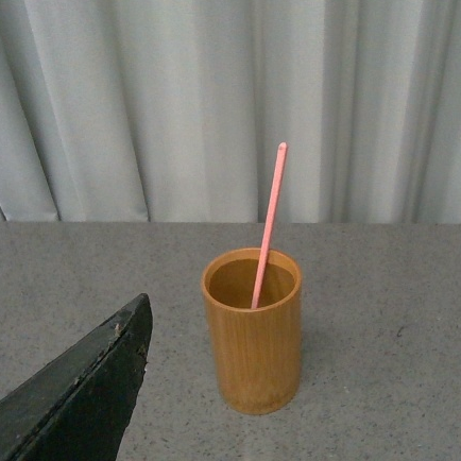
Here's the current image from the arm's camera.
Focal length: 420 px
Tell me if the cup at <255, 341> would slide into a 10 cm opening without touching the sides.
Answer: yes
